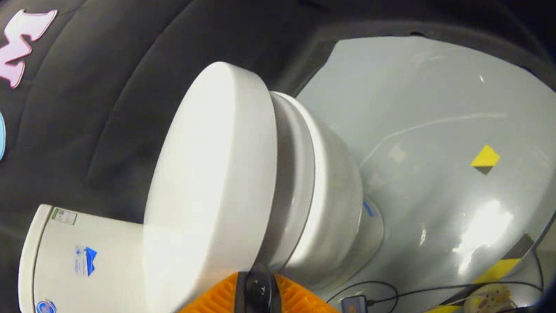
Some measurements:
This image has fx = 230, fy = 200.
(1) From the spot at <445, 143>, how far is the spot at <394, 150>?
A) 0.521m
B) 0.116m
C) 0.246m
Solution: B) 0.116m
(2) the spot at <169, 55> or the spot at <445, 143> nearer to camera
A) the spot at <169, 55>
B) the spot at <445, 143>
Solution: B) the spot at <445, 143>
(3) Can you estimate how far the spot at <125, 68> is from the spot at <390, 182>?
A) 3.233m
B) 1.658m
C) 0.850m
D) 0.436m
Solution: C) 0.850m
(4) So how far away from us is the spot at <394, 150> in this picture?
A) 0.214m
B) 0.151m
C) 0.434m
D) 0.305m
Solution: C) 0.434m
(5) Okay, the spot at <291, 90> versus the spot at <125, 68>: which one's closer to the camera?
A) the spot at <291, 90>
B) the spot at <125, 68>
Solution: B) the spot at <125, 68>
